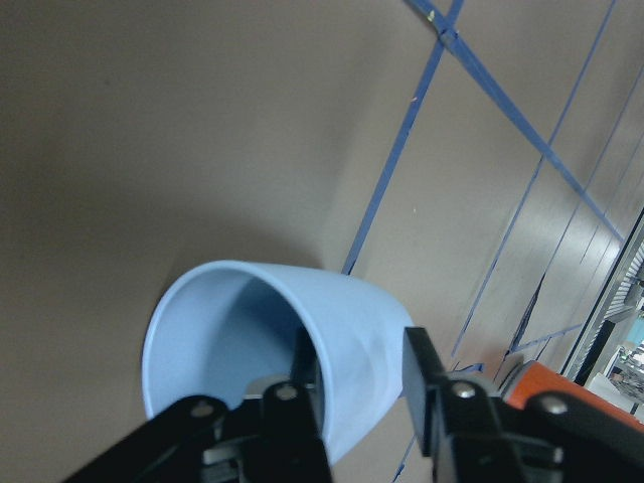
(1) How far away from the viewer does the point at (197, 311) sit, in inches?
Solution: It's about 7.3 inches away.
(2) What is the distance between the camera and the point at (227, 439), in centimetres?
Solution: Around 10.3 centimetres.
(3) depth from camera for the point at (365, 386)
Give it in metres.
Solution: I'd say 0.160 metres.
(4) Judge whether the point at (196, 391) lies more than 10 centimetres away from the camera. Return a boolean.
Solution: true
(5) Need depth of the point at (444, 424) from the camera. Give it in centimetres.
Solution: Looks like 9.8 centimetres.
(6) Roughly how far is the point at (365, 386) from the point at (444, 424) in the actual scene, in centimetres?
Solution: About 6.4 centimetres, straight-line.
